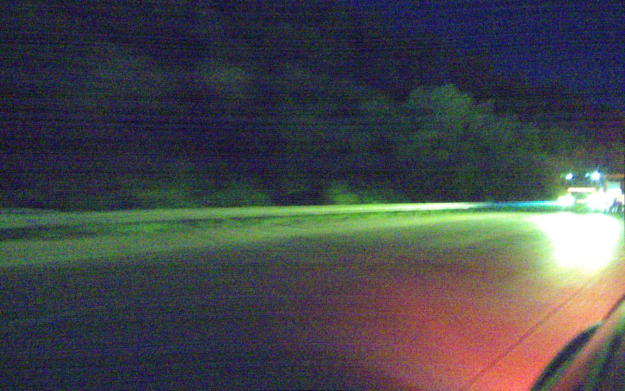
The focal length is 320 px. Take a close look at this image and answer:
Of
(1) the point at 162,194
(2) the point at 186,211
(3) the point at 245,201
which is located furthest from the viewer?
(3) the point at 245,201

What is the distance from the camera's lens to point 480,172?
33305 millimetres

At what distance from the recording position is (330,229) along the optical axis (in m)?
12.7

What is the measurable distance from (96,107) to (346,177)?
14333mm

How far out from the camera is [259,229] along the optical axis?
486 inches

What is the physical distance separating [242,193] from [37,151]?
8.15 m

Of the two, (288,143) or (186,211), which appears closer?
(186,211)

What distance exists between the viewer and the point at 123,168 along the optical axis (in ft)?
41.8

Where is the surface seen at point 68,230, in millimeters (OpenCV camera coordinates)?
(-8099, 1256, 10934)

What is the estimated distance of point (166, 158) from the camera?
13441mm

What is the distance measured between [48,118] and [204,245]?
9.78 m

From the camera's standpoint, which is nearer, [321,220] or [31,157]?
[31,157]

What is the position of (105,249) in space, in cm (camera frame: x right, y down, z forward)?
(-493, 134, 786)

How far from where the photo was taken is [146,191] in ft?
43.9

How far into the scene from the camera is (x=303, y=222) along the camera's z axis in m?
15.1

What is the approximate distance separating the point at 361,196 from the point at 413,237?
36.8 ft

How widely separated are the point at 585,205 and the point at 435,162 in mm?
13277

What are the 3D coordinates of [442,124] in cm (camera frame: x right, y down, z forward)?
(1298, -625, 3133)

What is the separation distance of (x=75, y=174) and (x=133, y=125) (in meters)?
6.37

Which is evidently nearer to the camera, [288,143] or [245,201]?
[245,201]

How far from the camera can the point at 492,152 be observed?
3657cm

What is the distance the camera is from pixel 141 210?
13.3 metres

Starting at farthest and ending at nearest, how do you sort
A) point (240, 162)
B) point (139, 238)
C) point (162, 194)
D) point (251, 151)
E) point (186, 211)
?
point (251, 151) > point (240, 162) > point (162, 194) > point (186, 211) > point (139, 238)
